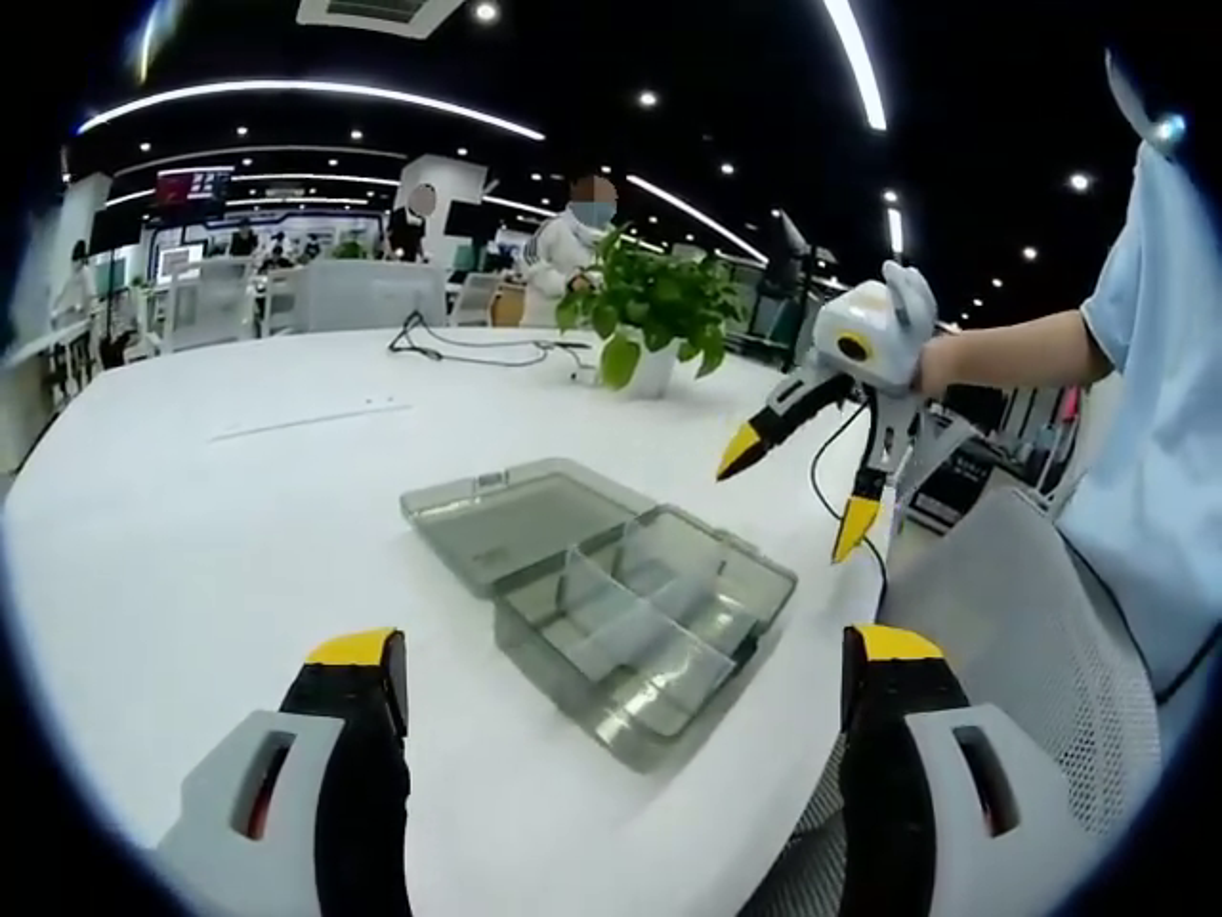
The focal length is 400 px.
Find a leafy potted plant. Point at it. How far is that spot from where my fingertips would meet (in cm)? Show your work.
Where the fingertips would meet: pixel (632, 645), depth ≈ 11.6 cm
Leafy potted plant: pixel (659, 310), depth ≈ 66.4 cm
Forward = object depth - fingertip depth = 66.4 - 11.6 = 54.8 cm
Right of the fingertips ≈ 6.3 cm
Down from the fingertips ≈ -31.1 cm
Straight-line distance = √(forward² + right² + down²) = √(54.8² + 6.3² + (-31.1)²) = 63.3 cm
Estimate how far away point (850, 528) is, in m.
0.249
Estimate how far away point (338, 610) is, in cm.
18.3
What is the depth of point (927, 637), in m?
0.223
